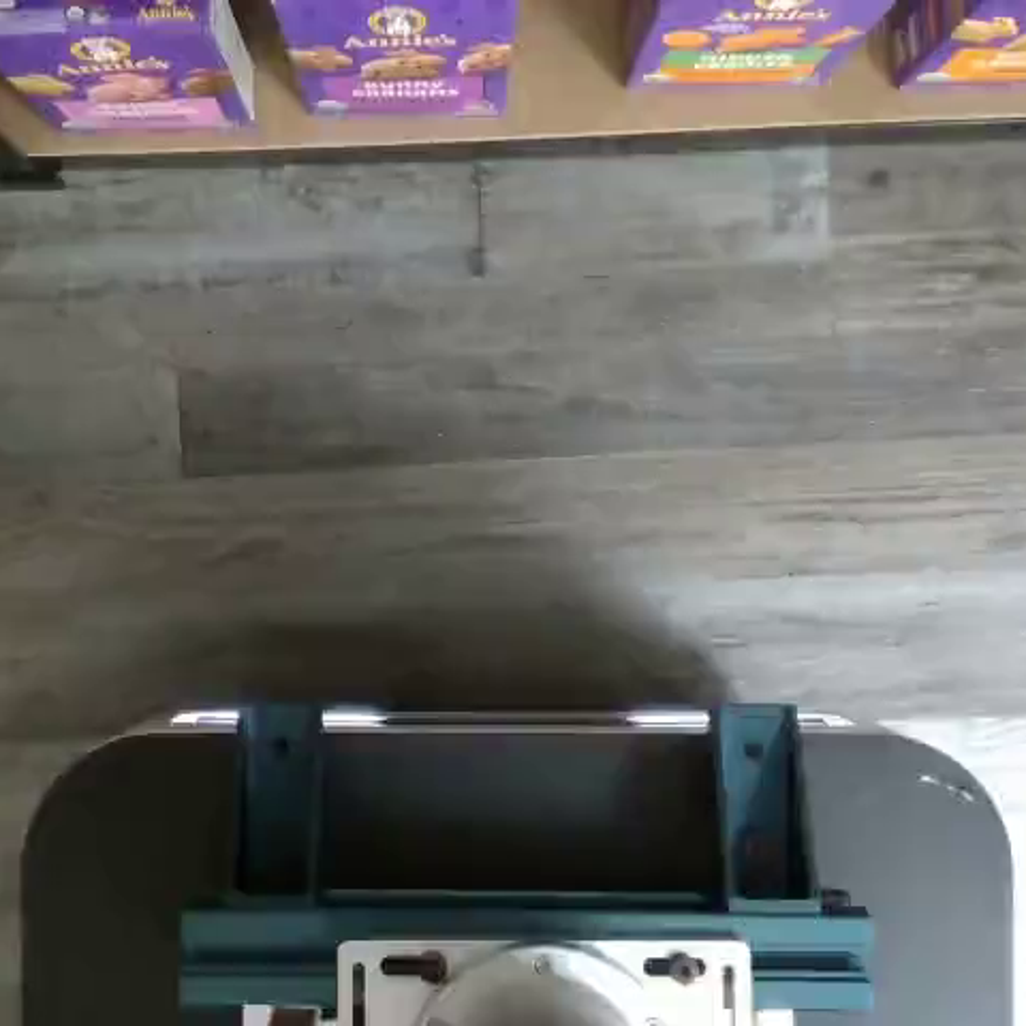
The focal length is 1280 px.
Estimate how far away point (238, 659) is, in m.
0.987
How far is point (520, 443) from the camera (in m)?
0.982
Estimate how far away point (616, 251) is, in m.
0.985
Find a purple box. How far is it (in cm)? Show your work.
Position in the image: (426, 54)
Opposite edges: (291, 57), (511, 57)
Size in the image = 511 - 291 = 220 px
True size ≈ 13.7 cm
Depth = focal length · true size / size in the image = 1280 · 13.7 / 220 = 79.7 cm
